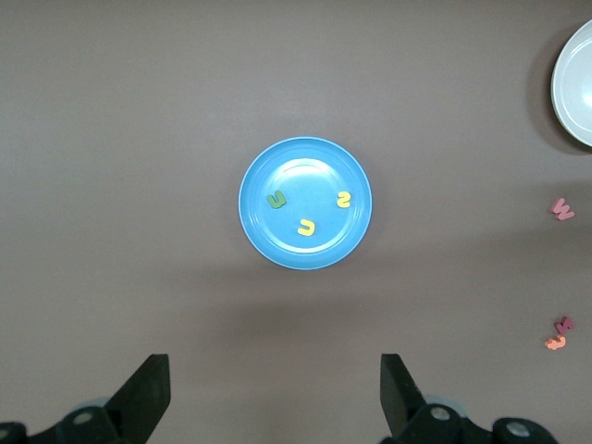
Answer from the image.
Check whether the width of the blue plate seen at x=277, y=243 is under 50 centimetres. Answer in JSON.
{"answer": true}
